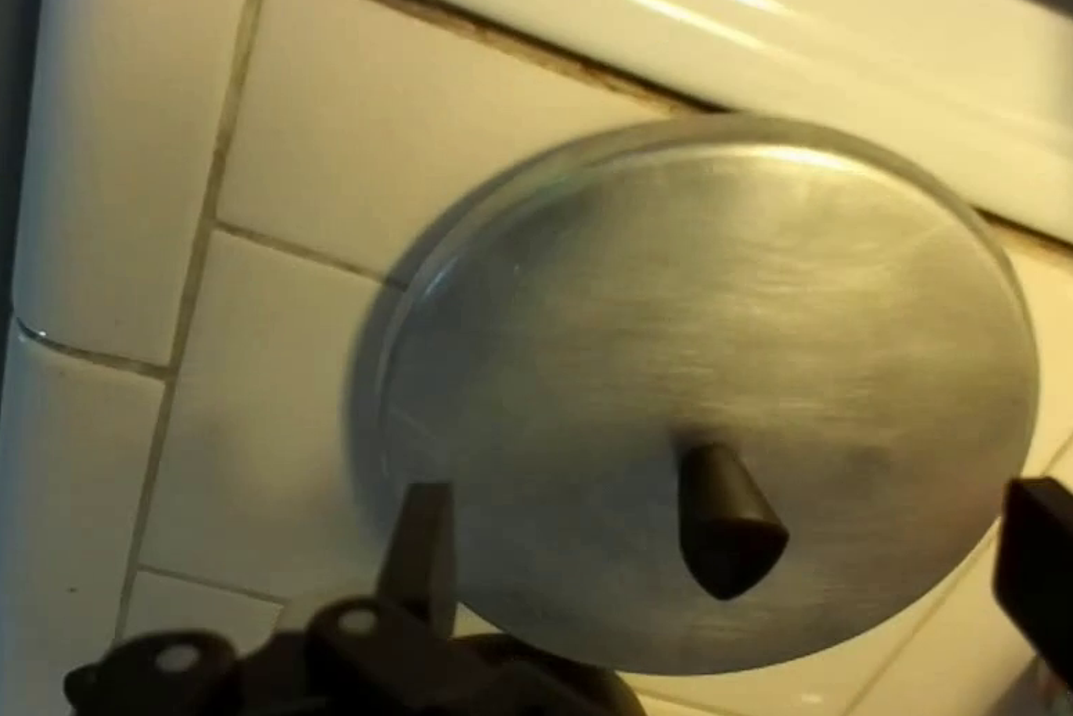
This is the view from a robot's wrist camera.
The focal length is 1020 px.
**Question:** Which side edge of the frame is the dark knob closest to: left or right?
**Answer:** Right

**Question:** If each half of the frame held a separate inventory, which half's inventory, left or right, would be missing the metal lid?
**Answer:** Left

